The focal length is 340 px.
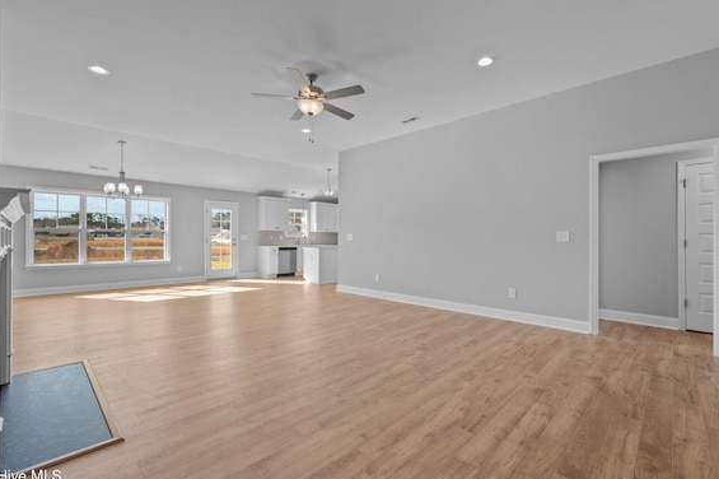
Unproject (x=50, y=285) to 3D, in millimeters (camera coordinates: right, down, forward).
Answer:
(-6158, 913, 6588)

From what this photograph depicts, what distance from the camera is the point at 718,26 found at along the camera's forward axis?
2.81 metres

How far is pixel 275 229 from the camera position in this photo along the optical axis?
32.6 feet

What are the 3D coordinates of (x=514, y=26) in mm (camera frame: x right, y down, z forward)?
(1255, -1734, 2705)

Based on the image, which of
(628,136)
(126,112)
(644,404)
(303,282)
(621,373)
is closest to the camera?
(644,404)

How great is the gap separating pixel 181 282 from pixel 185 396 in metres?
6.73

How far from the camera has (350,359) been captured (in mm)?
3100

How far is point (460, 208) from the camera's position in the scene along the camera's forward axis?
499 centimetres

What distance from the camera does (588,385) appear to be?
263 centimetres

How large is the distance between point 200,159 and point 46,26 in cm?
441

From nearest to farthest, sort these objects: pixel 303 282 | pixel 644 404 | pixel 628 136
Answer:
pixel 644 404
pixel 628 136
pixel 303 282

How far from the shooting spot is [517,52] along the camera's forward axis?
3.11 m

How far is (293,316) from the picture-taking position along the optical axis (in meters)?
4.77

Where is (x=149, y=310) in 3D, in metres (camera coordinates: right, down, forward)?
(-3.22, 1.07, 5.12)

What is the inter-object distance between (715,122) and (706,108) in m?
0.16

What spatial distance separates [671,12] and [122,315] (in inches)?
269

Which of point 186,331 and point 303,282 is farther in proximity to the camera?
point 303,282

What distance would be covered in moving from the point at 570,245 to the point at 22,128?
7.75 meters

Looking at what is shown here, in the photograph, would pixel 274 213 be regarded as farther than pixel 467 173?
Yes

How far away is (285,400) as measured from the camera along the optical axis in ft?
7.66

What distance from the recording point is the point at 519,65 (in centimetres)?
335

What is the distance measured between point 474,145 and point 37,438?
515 cm

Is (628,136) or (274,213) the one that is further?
(274,213)
